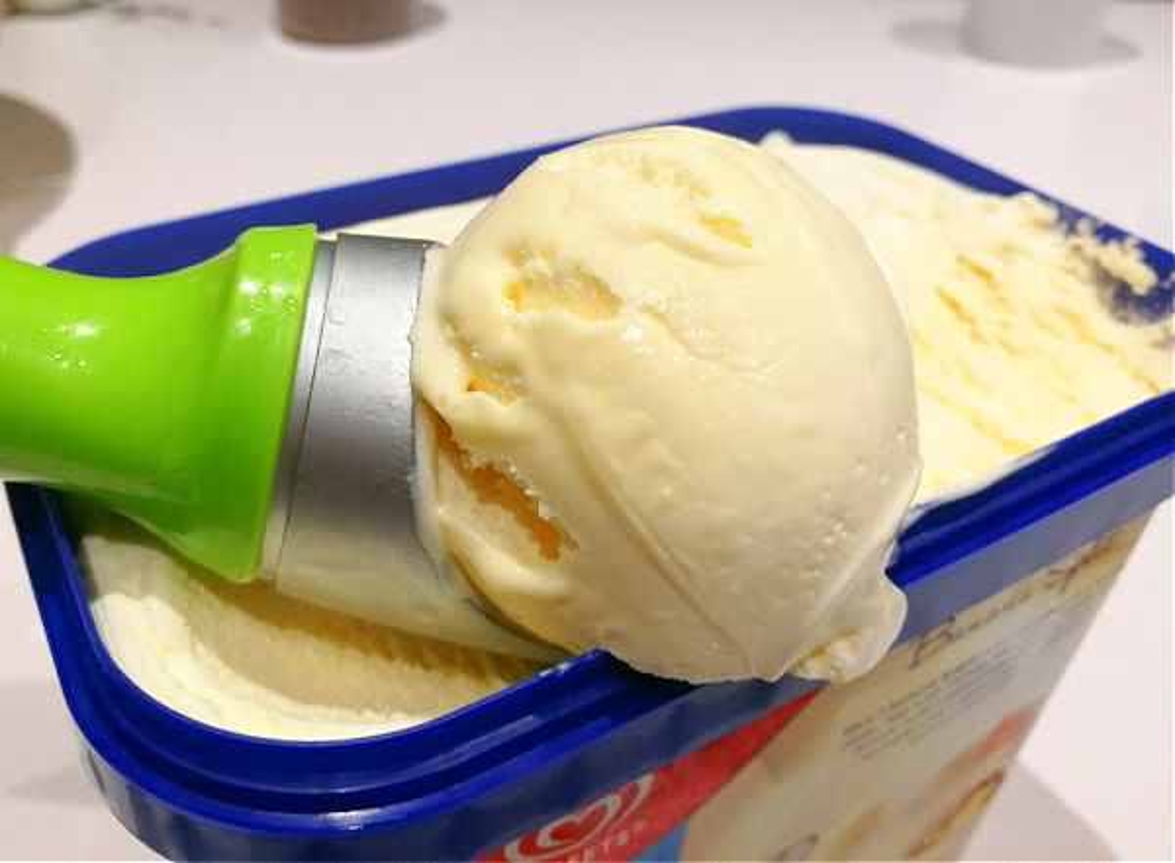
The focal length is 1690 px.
Does the ball of ice cream measure wider than 5 in across?
no
What depth does the camera see the ball of ice cream at in inches? Round it. Leave out the unit.
7
